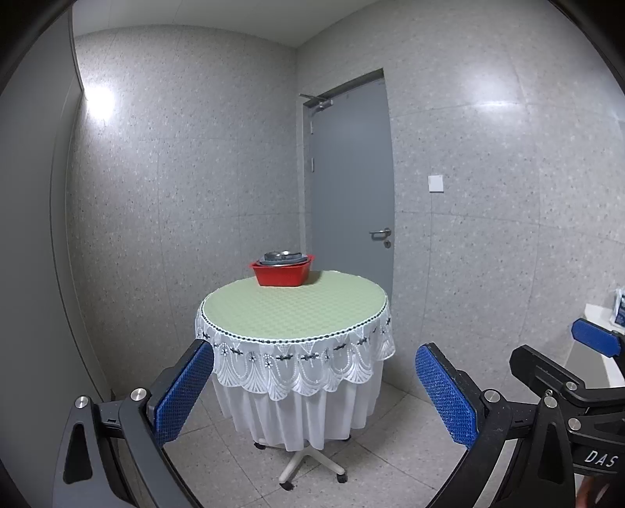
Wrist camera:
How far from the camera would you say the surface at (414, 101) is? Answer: ~123 cm.
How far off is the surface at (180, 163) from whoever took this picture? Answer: ~157 cm.
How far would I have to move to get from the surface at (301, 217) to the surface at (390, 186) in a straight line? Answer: ~104 cm.
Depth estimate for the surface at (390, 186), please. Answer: ~159 cm.
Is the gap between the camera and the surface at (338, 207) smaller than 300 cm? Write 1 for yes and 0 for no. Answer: 1
